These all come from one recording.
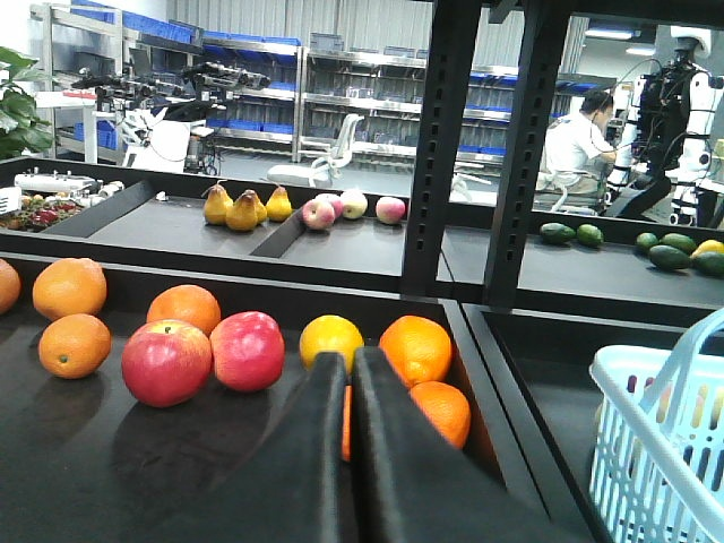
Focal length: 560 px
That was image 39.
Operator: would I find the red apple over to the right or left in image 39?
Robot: Left.
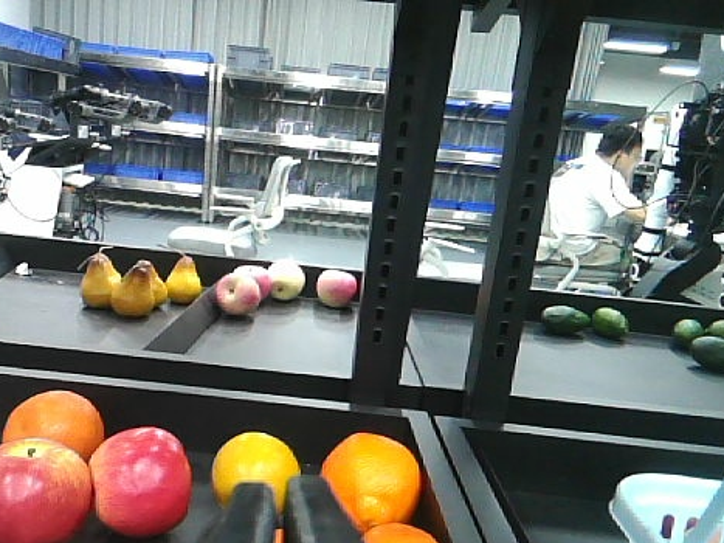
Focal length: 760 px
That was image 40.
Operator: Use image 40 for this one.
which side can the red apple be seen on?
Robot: Left.
